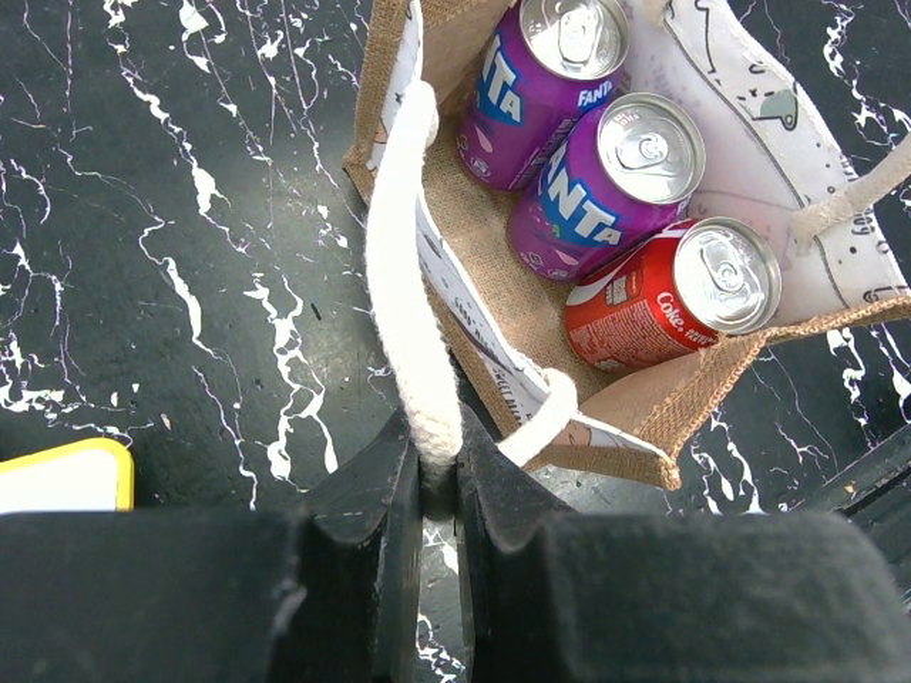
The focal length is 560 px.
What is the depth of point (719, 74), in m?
0.234
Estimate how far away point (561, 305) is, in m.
0.351
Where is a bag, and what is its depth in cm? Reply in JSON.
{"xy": [776, 160], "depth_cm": 23.7}
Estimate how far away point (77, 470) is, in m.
0.252
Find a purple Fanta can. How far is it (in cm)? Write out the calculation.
Position in the image: (555, 57)
Edge pixels: (493, 39), (578, 119)
Size in pixels = √((578 - 493)² + (119 - 39)²) = 117 px
Actual size ≈ 5.4 cm
Depth = focal length × actual size / size in pixels = 560 × 5.4 / 117 = 25.8 cm
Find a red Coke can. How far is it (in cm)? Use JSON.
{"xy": [703, 278], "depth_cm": 24.1}
